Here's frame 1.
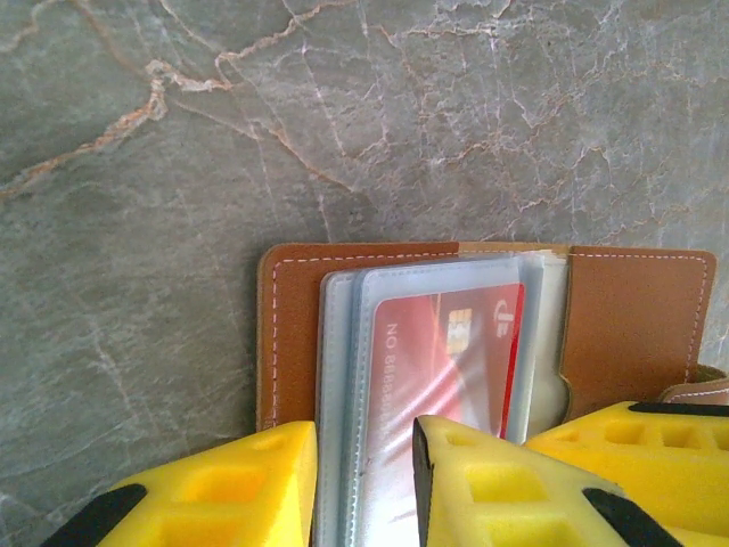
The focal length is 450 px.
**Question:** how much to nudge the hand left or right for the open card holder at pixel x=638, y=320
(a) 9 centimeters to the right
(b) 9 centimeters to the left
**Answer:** (a) 9 centimeters to the right

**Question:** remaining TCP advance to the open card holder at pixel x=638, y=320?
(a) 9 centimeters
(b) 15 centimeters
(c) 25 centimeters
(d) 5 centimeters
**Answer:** (d) 5 centimeters

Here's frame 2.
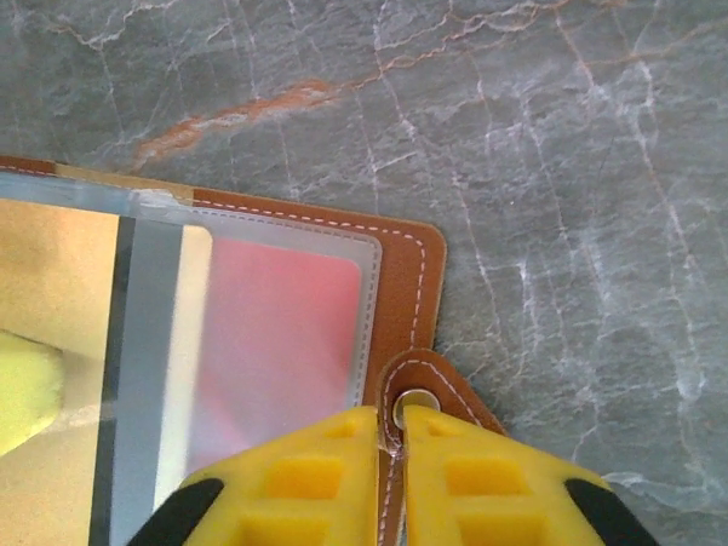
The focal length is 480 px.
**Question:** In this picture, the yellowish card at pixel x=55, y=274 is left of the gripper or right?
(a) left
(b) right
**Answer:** (a) left

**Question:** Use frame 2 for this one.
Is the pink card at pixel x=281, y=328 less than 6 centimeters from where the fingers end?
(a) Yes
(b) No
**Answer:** (a) Yes

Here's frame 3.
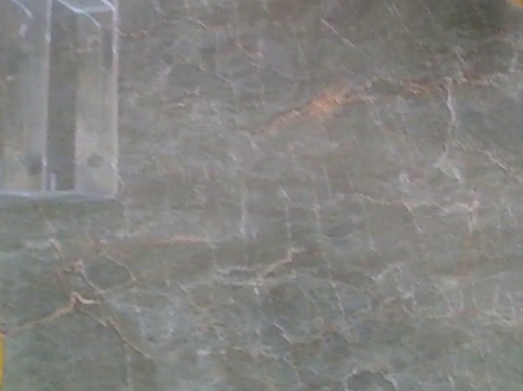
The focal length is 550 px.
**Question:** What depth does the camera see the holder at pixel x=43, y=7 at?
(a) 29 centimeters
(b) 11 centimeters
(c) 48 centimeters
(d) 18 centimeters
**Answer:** (a) 29 centimeters

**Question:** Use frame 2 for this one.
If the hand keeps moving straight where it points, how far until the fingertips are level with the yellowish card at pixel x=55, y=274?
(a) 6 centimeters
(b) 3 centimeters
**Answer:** (b) 3 centimeters

